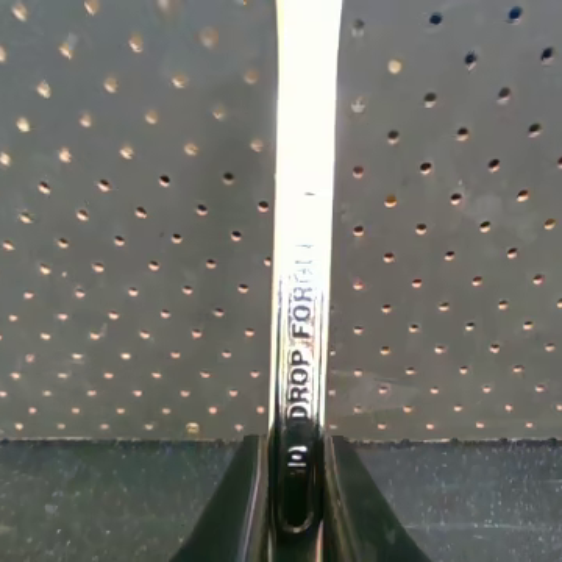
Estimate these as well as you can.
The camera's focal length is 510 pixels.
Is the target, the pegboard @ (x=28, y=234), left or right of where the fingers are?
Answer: Left
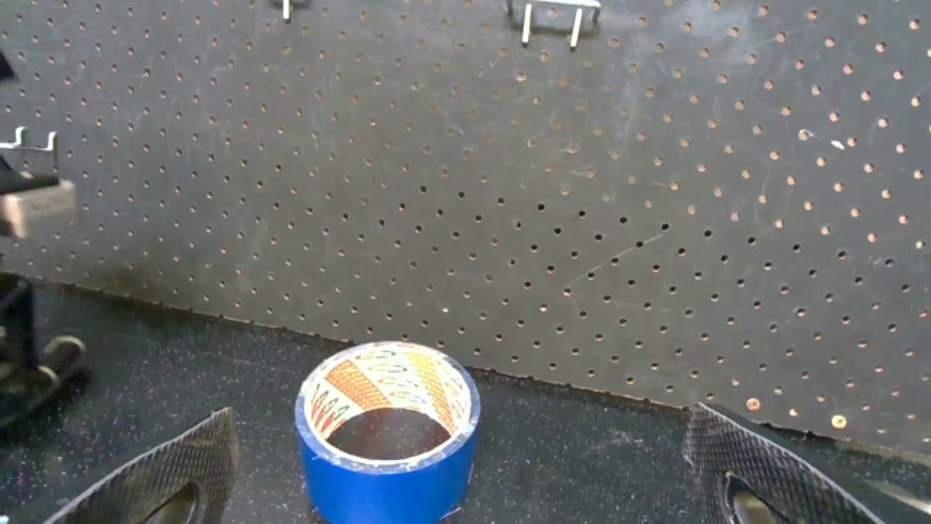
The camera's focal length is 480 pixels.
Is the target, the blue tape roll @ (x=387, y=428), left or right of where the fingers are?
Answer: Left
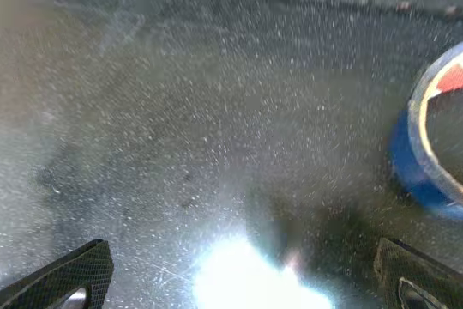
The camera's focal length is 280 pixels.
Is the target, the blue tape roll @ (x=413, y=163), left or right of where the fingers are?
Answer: Right
